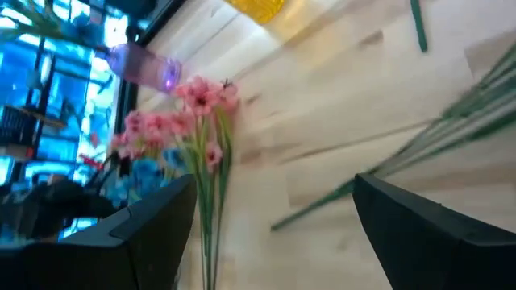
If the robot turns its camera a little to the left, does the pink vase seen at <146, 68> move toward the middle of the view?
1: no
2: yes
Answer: 2
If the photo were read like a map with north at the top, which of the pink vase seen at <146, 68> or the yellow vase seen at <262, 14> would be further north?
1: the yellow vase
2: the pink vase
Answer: 1
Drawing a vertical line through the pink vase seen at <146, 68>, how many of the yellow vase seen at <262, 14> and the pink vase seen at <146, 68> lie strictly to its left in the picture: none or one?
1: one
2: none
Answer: 2
